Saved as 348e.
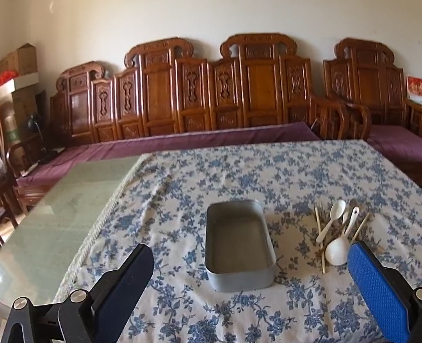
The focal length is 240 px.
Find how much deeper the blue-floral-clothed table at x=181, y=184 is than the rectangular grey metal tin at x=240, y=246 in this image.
Approx. 0.27 m
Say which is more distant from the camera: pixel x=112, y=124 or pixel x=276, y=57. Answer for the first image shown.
Pixel x=112, y=124
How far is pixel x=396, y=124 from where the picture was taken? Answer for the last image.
Approx. 1.41 m
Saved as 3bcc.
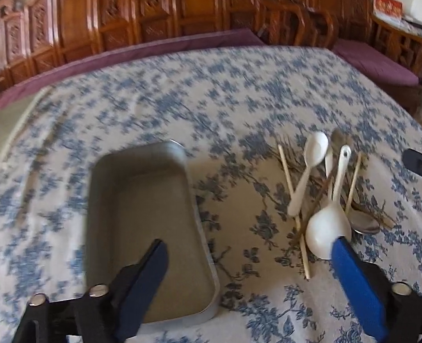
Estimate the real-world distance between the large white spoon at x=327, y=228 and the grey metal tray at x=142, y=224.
Approx. 0.22 m
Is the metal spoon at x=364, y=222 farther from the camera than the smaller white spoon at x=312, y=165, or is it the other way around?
The smaller white spoon
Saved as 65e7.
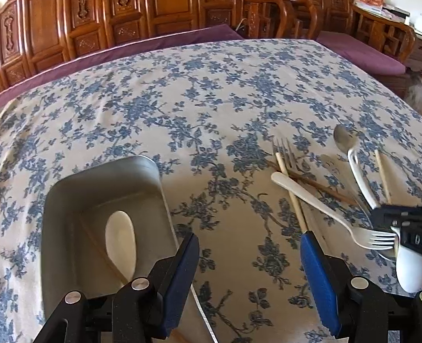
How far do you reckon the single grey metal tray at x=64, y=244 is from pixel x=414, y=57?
Approx. 1.80 m
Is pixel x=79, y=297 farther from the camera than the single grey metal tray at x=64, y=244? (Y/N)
N
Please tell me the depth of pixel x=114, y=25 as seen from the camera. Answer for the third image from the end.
Approx. 1.49 m
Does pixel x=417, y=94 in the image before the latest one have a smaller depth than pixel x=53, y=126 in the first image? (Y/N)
Y
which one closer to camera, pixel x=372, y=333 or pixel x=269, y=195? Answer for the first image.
Pixel x=372, y=333
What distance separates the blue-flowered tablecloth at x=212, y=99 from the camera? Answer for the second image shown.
Approx. 0.47 m
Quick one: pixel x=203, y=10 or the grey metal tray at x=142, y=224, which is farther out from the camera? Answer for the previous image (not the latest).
Pixel x=203, y=10
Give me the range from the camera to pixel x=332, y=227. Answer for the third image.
Approx. 0.22 m
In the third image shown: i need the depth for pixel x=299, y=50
Approx. 0.58 m
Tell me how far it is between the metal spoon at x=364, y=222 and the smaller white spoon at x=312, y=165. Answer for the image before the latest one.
Approx. 0.11 m
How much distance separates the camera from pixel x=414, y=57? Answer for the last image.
Approx. 0.98 m
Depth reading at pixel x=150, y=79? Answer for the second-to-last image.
Approx. 0.55 m
